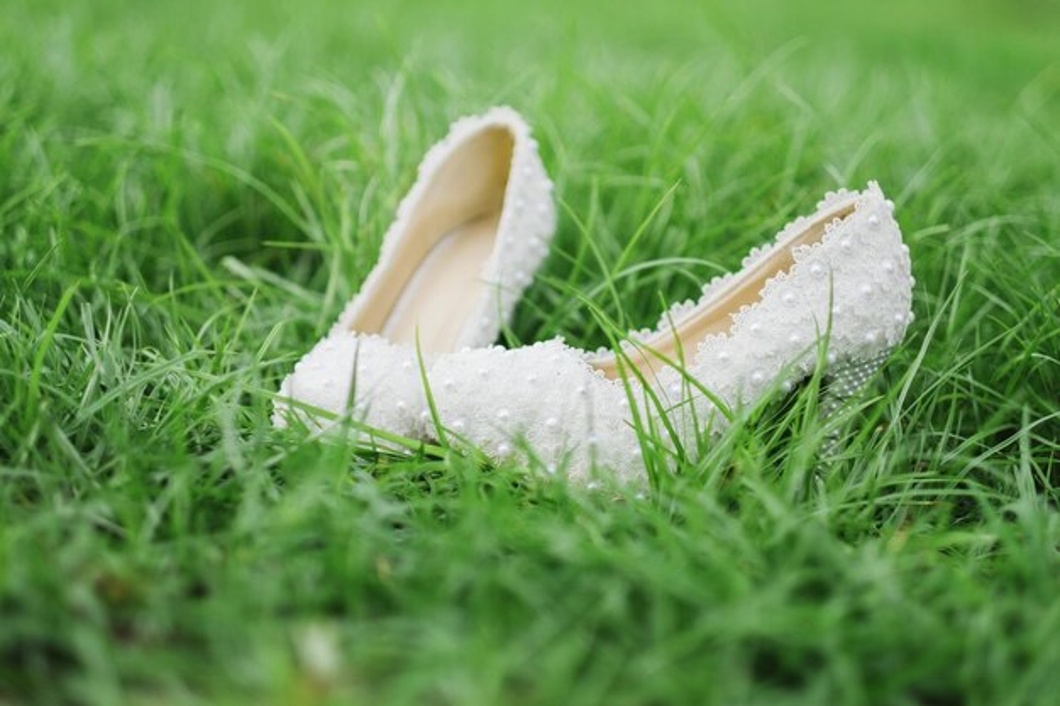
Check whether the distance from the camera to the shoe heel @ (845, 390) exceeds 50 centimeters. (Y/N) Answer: Y
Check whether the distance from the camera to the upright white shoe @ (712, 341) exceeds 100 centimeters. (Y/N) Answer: N
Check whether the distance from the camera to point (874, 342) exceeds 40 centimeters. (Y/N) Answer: Y
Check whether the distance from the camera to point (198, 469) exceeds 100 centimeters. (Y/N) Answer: N
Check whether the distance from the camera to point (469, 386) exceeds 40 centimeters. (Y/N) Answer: Y
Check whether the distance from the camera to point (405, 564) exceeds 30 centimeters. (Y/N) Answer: Y
